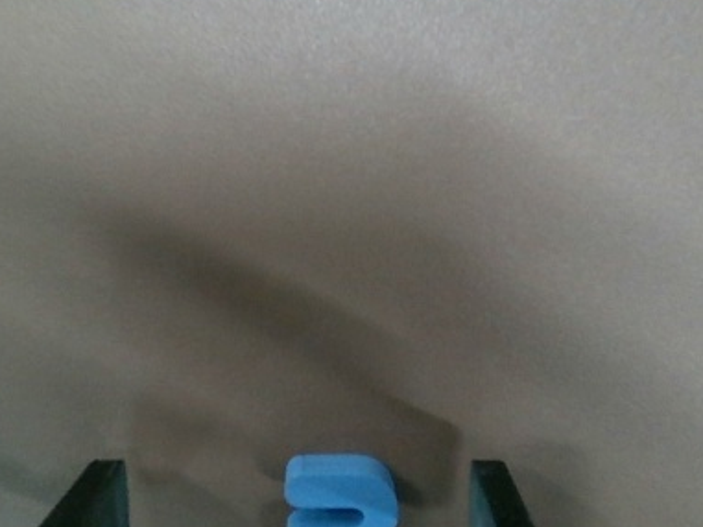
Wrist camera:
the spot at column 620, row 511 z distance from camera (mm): 163
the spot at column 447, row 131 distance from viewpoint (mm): 137
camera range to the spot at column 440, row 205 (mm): 141
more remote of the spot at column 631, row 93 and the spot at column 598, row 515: spot at column 598, row 515
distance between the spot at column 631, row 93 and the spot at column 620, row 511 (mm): 92
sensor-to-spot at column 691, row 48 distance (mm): 133
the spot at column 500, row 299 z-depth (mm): 147
